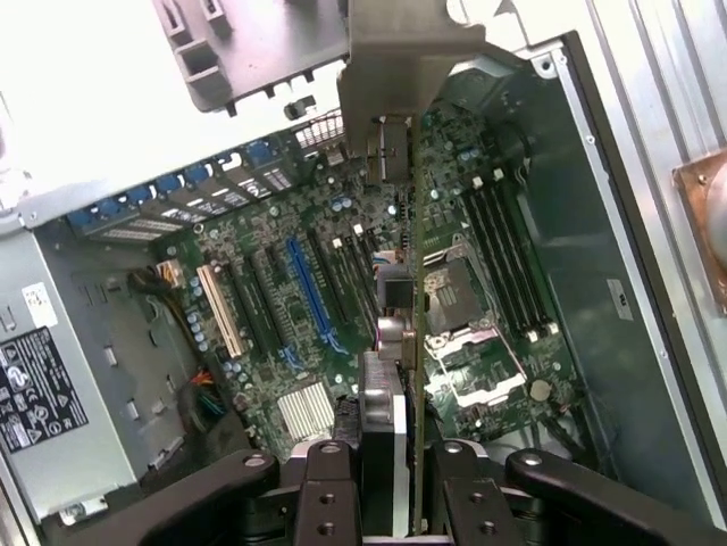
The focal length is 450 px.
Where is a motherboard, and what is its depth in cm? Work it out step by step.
Location: (274, 278)
Edges: (206, 359), (532, 248)
Apparent span = √((532 − 206)² + (359 − 248)²) = 344 px
Actual span ≈ 31.5 cm
Distance from the camera = focal length × actual span ÷ apparent span = 450 × 31.5 ÷ 344 = 41.2 cm
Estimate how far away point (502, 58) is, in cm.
26.9
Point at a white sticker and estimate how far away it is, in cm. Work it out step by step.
Location: (39, 304)
Edges: (32, 284), (48, 327)
Apparent span = √((48 − 32)² + (327 − 284)²) = 46 px
Actual span ≈ 2.7 cm
Distance from the camera = focal length × actual span ÷ apparent span = 450 × 2.7 ÷ 46 = 26.4 cm
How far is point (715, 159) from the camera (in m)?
0.43
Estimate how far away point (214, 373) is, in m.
0.39
